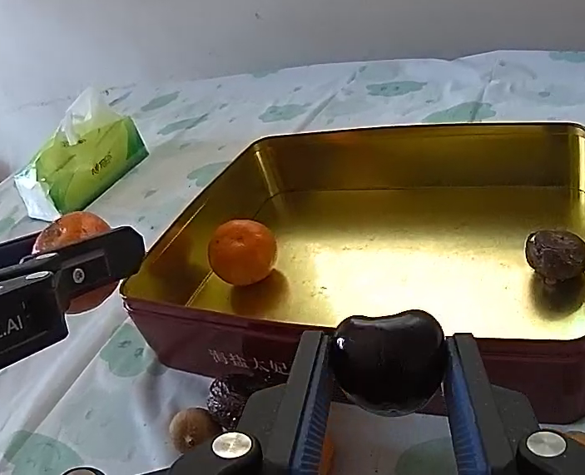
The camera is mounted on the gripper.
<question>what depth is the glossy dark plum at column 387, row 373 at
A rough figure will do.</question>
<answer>0.11 m.</answer>
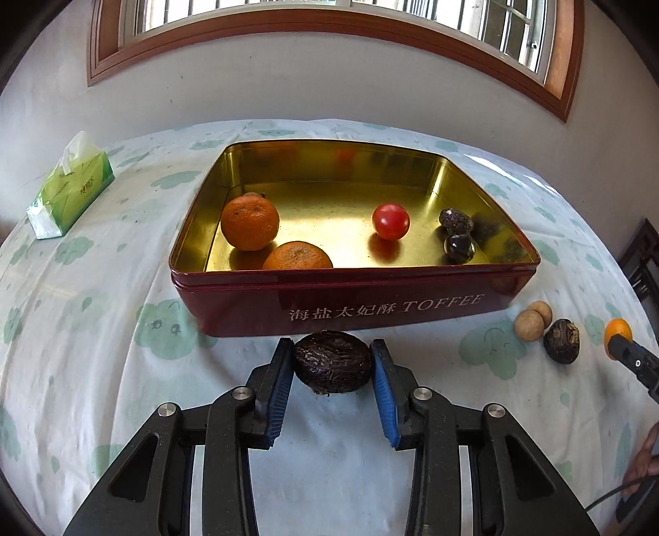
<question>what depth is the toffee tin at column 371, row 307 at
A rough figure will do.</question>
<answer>0.13 m.</answer>
